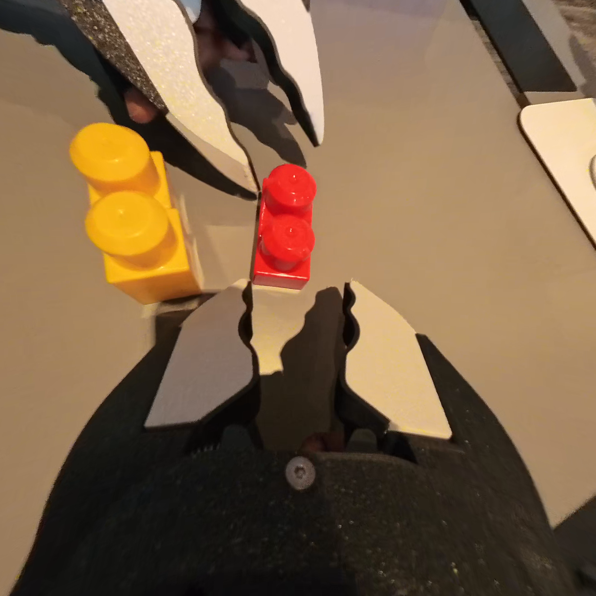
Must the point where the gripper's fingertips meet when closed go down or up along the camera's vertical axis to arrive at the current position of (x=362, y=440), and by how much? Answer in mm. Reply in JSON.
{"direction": "down", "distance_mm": 42}

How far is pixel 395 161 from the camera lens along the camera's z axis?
0.205 metres

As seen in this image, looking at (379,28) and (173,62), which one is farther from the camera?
(379,28)

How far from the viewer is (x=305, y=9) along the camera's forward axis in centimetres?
11.9

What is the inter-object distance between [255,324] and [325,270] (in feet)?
0.191

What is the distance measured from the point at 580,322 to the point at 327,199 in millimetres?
226

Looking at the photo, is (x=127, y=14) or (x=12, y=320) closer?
(x=127, y=14)

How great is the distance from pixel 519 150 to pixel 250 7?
27.1cm

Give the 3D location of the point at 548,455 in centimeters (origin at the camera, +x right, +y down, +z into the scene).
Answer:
(16.5, 10.3, 16.4)

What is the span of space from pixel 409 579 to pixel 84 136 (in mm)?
152

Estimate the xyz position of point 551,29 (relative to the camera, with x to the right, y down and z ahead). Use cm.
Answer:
(32.7, -34.6, 32.3)

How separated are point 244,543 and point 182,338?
0.061 meters

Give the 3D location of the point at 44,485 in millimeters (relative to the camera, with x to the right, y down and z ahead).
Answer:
(-111, 82, 109)

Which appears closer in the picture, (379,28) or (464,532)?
(464,532)

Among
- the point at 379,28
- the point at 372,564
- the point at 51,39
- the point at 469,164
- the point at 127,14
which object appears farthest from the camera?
the point at 379,28

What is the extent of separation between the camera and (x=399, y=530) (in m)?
0.043

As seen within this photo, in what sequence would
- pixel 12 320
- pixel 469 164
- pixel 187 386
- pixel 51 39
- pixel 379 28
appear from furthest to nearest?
pixel 379 28 → pixel 469 164 → pixel 51 39 → pixel 12 320 → pixel 187 386

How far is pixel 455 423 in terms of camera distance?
0.064 m

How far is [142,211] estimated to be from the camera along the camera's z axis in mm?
91

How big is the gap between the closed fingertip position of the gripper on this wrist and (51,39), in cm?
23.4

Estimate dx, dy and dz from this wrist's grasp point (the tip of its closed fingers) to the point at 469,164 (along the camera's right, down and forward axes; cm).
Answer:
(15.2, -11.0, 7.8)

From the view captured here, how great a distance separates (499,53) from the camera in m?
0.283

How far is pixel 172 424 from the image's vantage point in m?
0.062

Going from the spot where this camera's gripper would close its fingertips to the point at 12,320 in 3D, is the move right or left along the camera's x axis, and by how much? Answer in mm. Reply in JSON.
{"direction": "left", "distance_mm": 140}

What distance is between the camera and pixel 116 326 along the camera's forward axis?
0.432 ft

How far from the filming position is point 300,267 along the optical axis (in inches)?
5.60

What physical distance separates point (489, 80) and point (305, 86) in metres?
0.263
